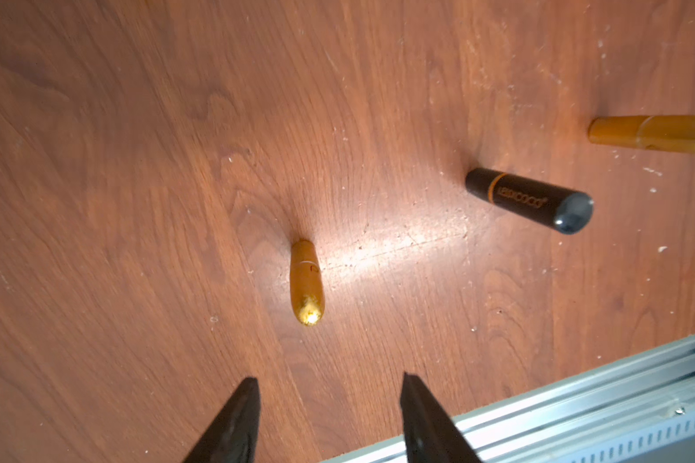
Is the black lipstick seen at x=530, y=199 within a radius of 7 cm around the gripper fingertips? No
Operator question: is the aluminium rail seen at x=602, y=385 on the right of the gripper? Yes
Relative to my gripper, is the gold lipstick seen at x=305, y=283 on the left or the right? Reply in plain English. In the photo, the gold lipstick seen at x=305, y=283 is found to the left of the gripper.
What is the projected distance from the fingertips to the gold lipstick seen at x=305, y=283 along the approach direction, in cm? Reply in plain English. The gold lipstick seen at x=305, y=283 lies ahead of the gripper tips, along the gripper axis, by 6.7 cm.
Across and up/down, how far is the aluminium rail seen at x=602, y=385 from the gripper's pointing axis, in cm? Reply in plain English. The in-plane displacement from the gripper axis to the aluminium rail seen at x=602, y=385 amounts to 27.1 cm to the right and 18.5 cm down.
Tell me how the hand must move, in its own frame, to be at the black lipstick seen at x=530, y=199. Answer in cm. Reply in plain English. The fingertips will meet the black lipstick seen at x=530, y=199 after a gripper-frame move of 10.4 cm to the right, 2.6 cm up and 8.2 cm forward.
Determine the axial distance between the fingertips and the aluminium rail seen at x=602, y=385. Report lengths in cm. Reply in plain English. The fingertips would draw even with the aluminium rail seen at x=602, y=385 after a forward move of 13.2 cm.
